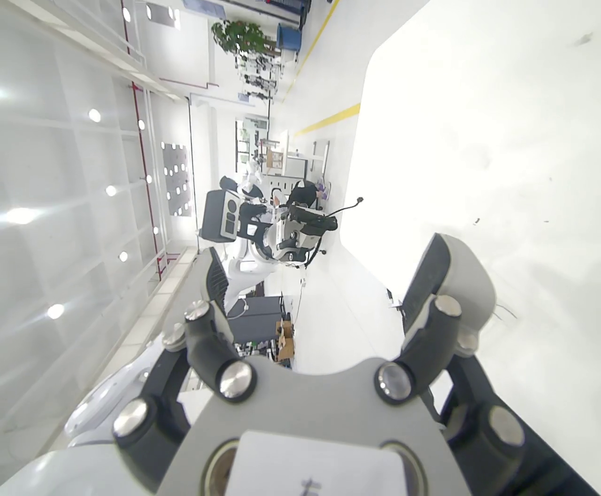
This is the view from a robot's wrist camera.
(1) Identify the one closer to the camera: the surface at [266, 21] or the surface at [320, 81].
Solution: the surface at [320, 81]
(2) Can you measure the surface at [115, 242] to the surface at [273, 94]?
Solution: 5.5 meters
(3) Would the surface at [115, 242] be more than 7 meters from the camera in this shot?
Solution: no
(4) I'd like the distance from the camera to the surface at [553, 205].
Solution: 0.2 meters
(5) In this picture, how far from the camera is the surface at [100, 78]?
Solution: 4.5 meters
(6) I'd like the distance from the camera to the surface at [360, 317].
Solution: 1.9 meters
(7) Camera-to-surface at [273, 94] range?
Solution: 6.1 meters
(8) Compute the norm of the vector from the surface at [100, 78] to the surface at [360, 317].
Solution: 7.0 meters
